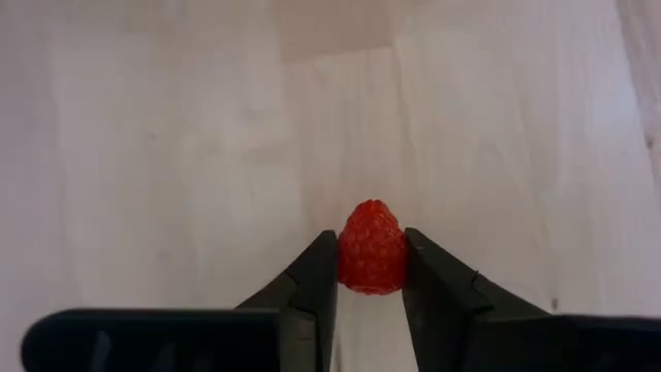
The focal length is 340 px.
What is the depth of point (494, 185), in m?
0.132
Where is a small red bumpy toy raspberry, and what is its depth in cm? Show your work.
Location: (373, 248)
Opposite edges: (371, 199), (371, 293)
Size in pixels = 293 - 199 = 94 px
Real size: about 2.7 cm
Depth = focal length * real size / size in pixels = 340 * 2.7 / 94 = 9.8 cm
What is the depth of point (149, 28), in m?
0.136
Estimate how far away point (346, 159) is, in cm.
13.3
